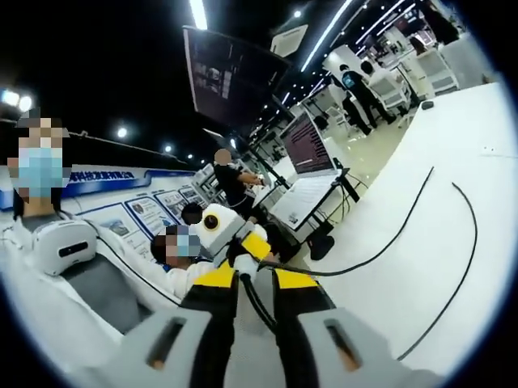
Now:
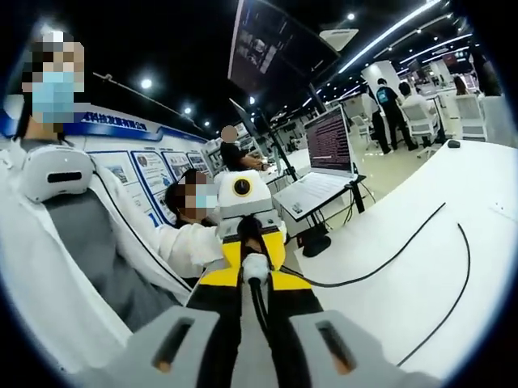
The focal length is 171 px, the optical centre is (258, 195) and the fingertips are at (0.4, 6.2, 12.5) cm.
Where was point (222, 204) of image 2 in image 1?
[205, 243]
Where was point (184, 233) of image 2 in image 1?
[192, 272]
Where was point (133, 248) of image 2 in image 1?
[153, 297]
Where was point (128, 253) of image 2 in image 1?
[149, 303]
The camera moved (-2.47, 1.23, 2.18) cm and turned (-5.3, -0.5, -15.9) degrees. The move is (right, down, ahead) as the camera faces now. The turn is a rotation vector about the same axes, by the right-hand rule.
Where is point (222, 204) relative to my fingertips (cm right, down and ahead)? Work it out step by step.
Match in image 1: (205, 243)
Lens distortion: too large to triangulate
Estimated depth ≈ 23.7 cm
Right of the camera ≈ -5.1 cm
Down from the camera ≈ 1.4 cm
From the fingertips = (right, down, depth) − fingertips = (-5.1, 1.4, 23.7) − (0.4, 6.2, 12.5) = (-5.5, -4.8, 11.2) cm
If I closed now, would that point be between the fingertips? no
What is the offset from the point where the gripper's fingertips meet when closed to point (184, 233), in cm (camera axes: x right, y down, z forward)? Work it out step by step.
Match in image 1: (192, 272)
Lens distortion: too large to triangulate
Estimated depth ≈ 32.9 cm
Right of the camera ≈ -15.7 cm
Down from the camera ≈ 8.1 cm
From the fingertips = (right, down, depth) − fingertips = (-15.7, 8.1, 32.9) − (0.4, 6.2, 12.5) = (-16.1, 1.9, 20.4) cm
If I closed now, would that point be between the fingertips? no
